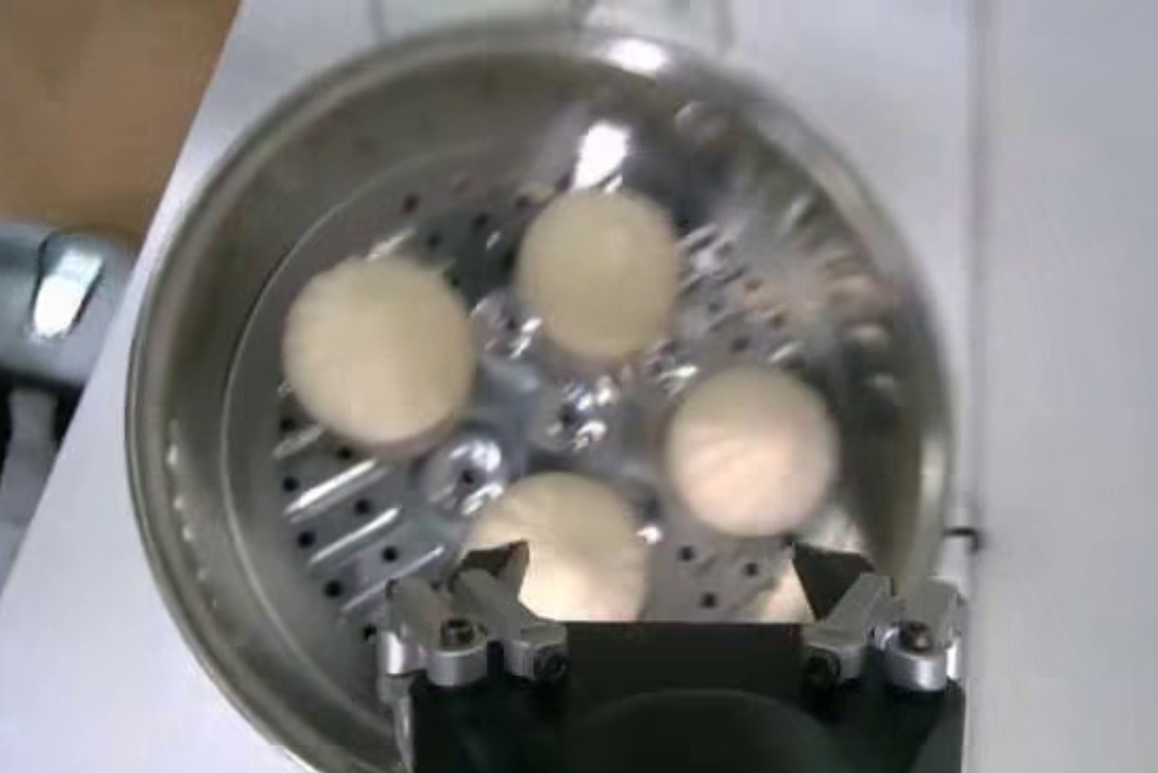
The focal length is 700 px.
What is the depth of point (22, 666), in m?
0.37
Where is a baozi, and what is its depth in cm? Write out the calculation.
Location: (380, 348)
Opposite edges: (330, 269), (427, 431)
Span in the image = sqrt((427 - 330)^2 + (431 - 269)^2) = 189 px
Real span ≈ 7.7 cm
Depth = focal length * real span / span in the image = 700 * 7.7 / 189 = 28.5 cm
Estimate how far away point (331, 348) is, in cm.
27.1
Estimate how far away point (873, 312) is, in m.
0.30
